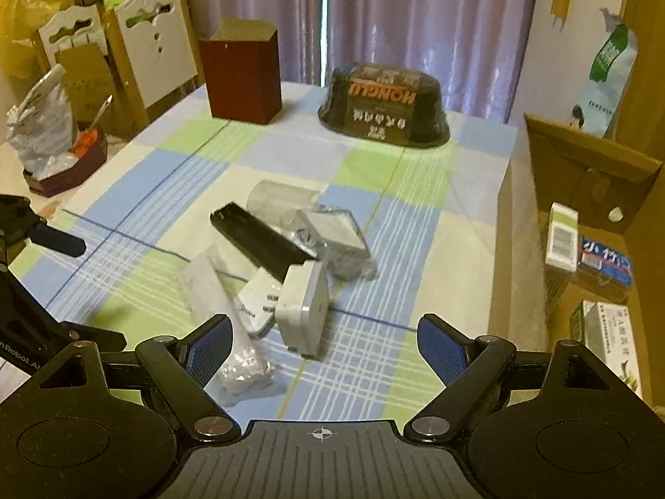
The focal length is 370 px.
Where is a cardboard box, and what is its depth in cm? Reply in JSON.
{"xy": [241, 56], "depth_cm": 49.1}
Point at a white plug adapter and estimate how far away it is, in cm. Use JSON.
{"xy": [302, 308], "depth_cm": 26.7}
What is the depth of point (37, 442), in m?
0.039
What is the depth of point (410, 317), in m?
0.329
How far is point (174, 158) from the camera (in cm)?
51.5
